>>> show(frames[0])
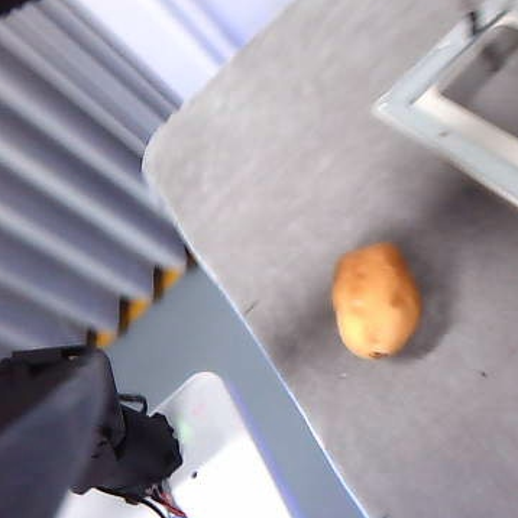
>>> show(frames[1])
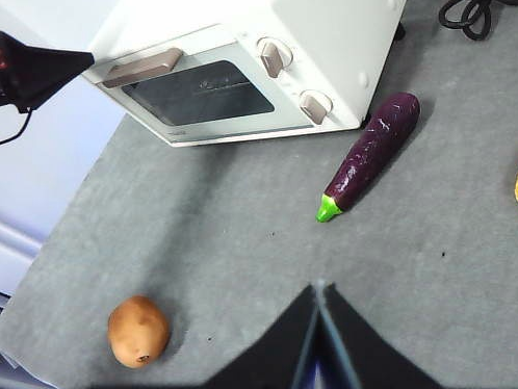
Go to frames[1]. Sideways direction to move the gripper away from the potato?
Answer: Right.
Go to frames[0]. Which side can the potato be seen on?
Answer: Right.
